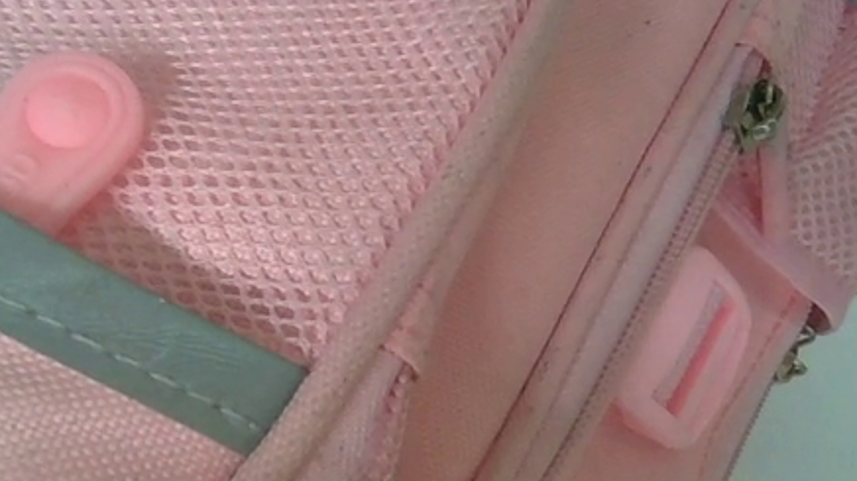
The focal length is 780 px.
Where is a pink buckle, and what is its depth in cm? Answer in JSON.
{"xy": [63, 126], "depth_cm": 8.4}
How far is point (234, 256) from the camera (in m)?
0.085
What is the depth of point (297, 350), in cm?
8.4
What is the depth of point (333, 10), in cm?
9.3
